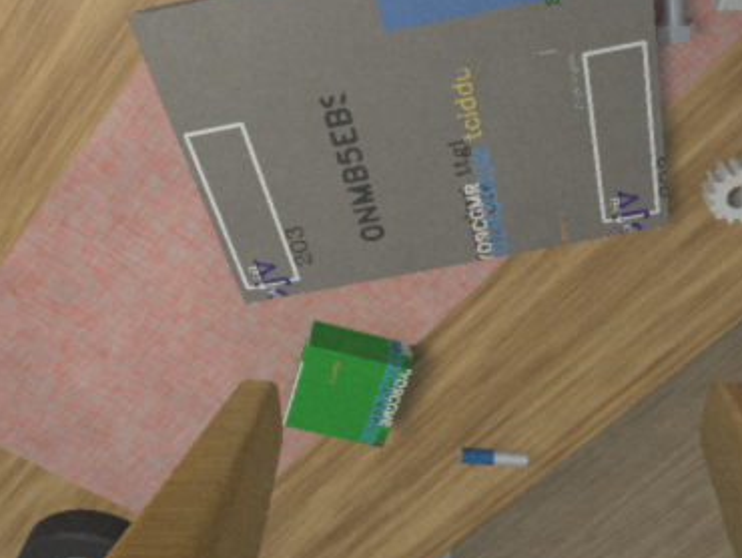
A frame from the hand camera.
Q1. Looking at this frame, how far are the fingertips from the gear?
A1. 35.1 cm.

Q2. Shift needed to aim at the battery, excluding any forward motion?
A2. Right: 2.0 cm, then down: 30.4 cm.

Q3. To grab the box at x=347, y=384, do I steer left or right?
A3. Left.

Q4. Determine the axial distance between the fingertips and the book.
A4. 28.8 cm.

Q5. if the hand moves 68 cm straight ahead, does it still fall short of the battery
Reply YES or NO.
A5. NO.

